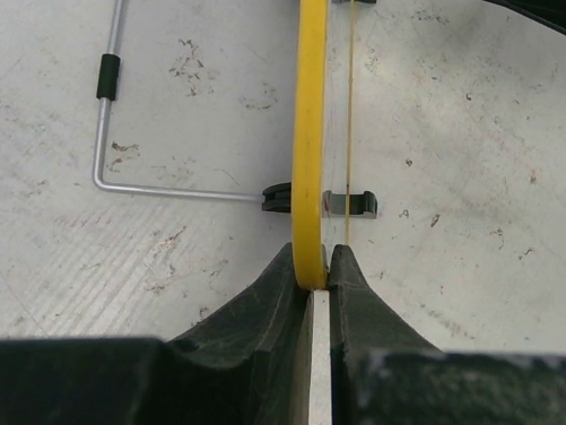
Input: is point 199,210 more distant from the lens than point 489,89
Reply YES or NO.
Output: NO
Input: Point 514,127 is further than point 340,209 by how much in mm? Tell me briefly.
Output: Roughly 48 mm farther from the camera.
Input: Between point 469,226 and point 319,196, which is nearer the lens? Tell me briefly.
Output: Point 319,196, by the look of it.
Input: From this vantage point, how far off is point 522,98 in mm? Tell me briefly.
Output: Its depth is about 370 mm.
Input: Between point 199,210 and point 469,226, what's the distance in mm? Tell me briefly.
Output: About 188 mm, straight-line.
